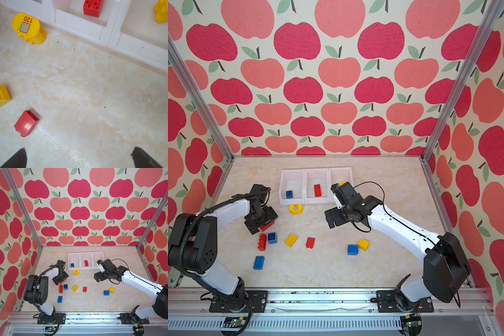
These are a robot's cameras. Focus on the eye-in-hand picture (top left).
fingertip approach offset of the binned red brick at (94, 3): 20 centimetres
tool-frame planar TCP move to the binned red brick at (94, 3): 3 centimetres to the right / 12 centimetres up
